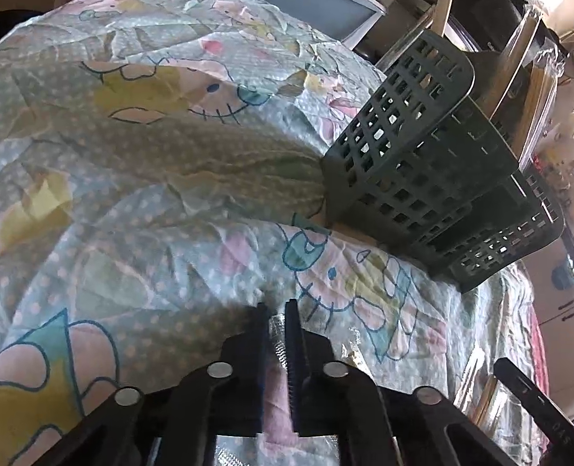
Prompt: In three-dimensional space, how far apart are pixel [277, 97] and pixel [254, 334]?
Response: 0.166 metres

Prompt: Where in the image do you see a cartoon-print bedsheet, and how far from the camera (in metres)?
Response: [79, 178], 0.099 metres

Prompt: does the camera sit more than 0.2 metres from pixel [374, 376]
Response: no

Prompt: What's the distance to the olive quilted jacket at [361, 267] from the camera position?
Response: This photo doesn't show any olive quilted jacket.

